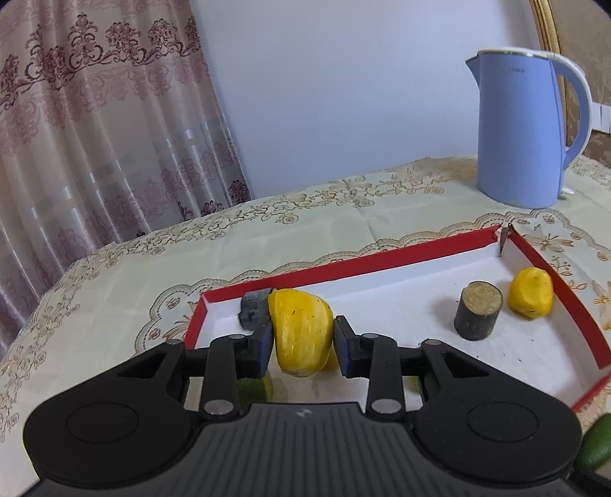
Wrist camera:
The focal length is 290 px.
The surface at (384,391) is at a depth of 6.6 cm.
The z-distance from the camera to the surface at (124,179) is 76.2 cm.
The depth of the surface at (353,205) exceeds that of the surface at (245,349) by 34.2 cm.
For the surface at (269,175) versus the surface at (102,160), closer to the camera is the surface at (102,160).
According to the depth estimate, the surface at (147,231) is 85.2 cm from the camera.
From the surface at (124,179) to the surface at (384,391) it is 95.5 cm.
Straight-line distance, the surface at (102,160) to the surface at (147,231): 28.7 cm.
